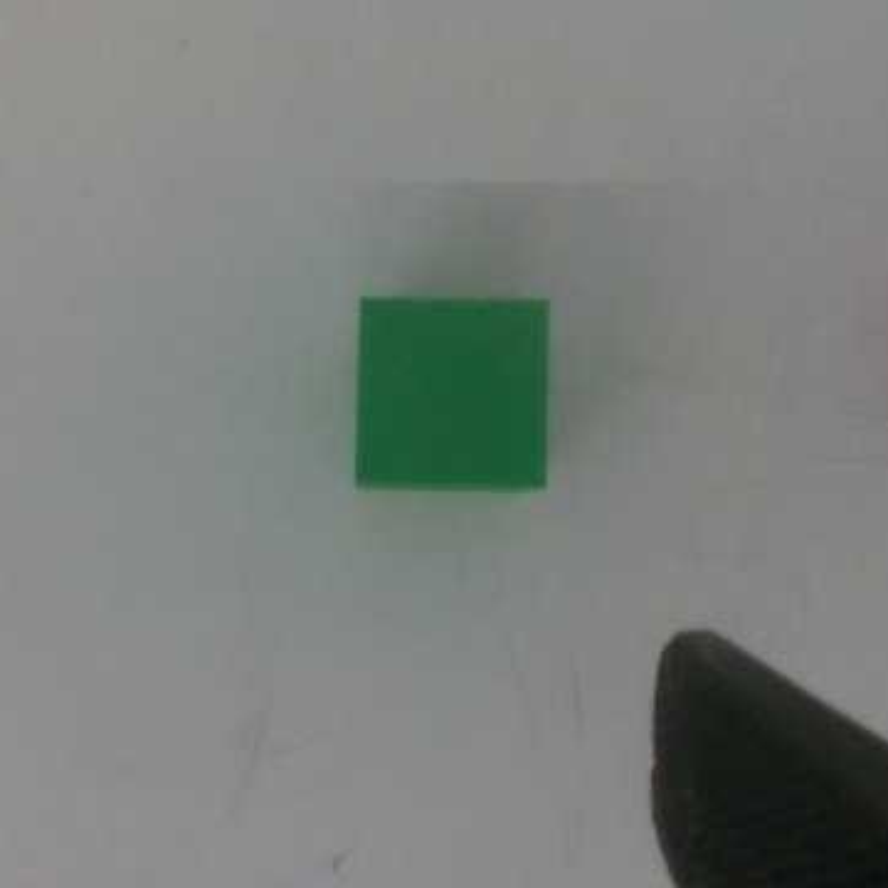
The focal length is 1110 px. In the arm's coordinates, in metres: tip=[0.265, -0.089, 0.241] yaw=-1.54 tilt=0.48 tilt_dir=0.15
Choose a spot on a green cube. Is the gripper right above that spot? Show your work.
Green cube: pixel (455, 390)
Where the gripper would land: (367, 611)
Error right in the picture ≈ 0.026 m
Error up in the picture ≈ 0.057 m
Picture right, in the arm's axes = (cos(yaw), sin(yaw)) = (cos(-1.54), sin(-1.54)) = (0.031, -1.000)
Picture up, in the arm's axes = (-sin(yaw), cos(yaw)) = (1.000, 0.031)
Move = error right * picture right + error up * picture up = 0.026 * (0.031, -1.000) + 0.057 * (1.000, 0.031) = (0.058, -0.024) m
Target = tip + move = (0.265, -0.089) + (0.058, -0.024) = (0.323, -0.113) m
Distance to move = sqrt(0.058^2 + (-0.024)^2) = 0.063 m
Lined up (within 0.02 m)? 0.063 >= 0.02, so no
